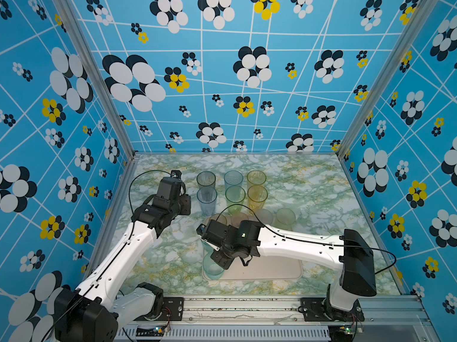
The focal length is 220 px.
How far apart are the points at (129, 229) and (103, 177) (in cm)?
61.8
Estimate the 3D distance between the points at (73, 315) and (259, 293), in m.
0.579
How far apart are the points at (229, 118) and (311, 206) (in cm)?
57.9
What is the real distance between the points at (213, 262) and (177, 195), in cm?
24.0
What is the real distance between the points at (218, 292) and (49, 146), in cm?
75.1
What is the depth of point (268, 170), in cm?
115.8
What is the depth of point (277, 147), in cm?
125.1
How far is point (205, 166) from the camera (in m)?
1.172
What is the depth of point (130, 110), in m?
1.064
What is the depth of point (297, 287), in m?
0.800
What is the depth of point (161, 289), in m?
0.680
